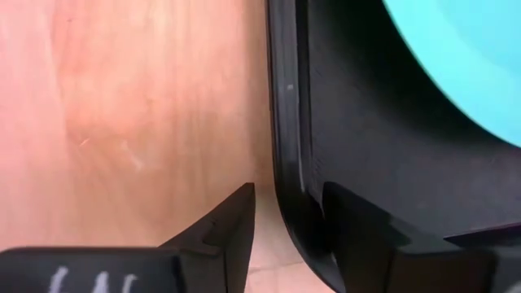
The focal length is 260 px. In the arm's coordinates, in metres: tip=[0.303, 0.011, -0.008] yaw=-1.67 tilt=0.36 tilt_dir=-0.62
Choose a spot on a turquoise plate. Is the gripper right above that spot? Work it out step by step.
Turquoise plate: at (464, 49)
Going straight down, the gripper lands at: (287, 192)
Error right in the image ≈ 0.069 m
Error up in the image ≈ 0.058 m
Image right, in the arm's axes = (cos(yaw), sin(yaw)) = (cos(-1.67), sin(-1.67)) = (-0.099, -0.995)
Image up, in the arm's axes = (-sin(yaw), cos(yaw)) = (0.995, -0.099)
Move = error right × image right + error up × image up = 0.069 × (-0.099, -0.995) + 0.058 × (0.995, -0.099) = (0.051, -0.074) m
Goal = tip + move = (0.303, 0.011) + (0.051, -0.074) = (0.354, -0.063) m
Distance to move = √(0.051² + (-0.074)²) = 0.090 m
Lined up (within 0.02 m)? 0.090 ≥ 0.02, so no
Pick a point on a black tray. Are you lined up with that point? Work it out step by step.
Black tray: at (286, 122)
Going straight down, the gripper lands at: (287, 192)
Error right in the image ≈ -0.005 m
Error up in the image ≈ 0.028 m
Image right, in the arm's axes = (cos(yaw), sin(yaw)) = (cos(-1.67), sin(-1.67)) = (-0.099, -0.995)
Image up, in the arm's axes = (-sin(yaw), cos(yaw)) = (0.995, -0.099)
Move = error right × image right + error up × image up = -0.005 × (-0.099, -0.995) + 0.028 × (0.995, -0.099) = (0.028, 0.002) m
Goal = tip + move = (0.303, 0.011) + (0.028, 0.002) = (0.331, 0.013) m
Distance to move = √(0.028² + 0.002²) = 0.028 m
Lined up (within 0.02 m)? 0.028 ≥ 0.02, so no
